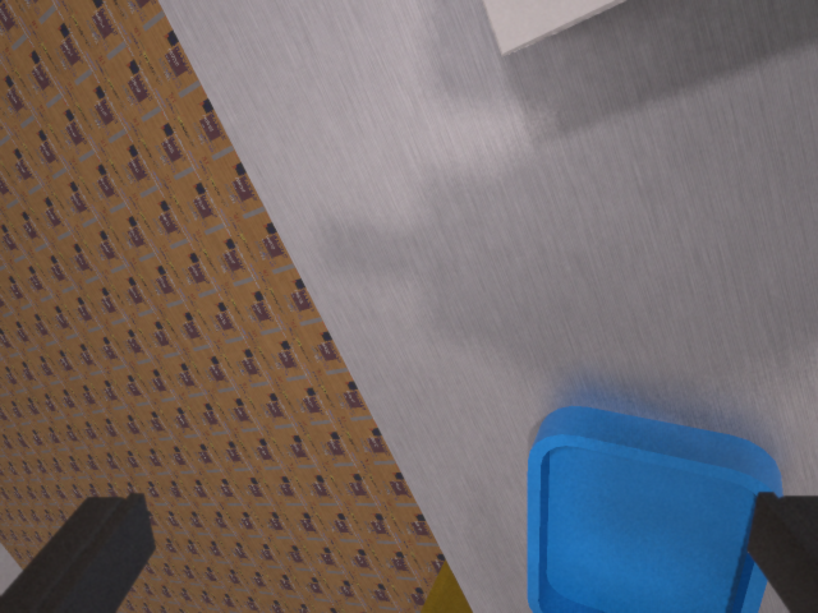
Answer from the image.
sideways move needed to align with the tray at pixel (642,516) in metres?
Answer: 0.100 m right
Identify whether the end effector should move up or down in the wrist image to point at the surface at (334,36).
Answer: up
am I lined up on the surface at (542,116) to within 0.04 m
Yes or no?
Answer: no
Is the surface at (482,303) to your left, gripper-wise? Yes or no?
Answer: no
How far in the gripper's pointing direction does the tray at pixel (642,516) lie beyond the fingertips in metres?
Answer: 0.165 m
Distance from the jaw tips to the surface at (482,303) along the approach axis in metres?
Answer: 0.183 m
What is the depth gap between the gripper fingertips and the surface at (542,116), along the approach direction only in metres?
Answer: 0.160 m
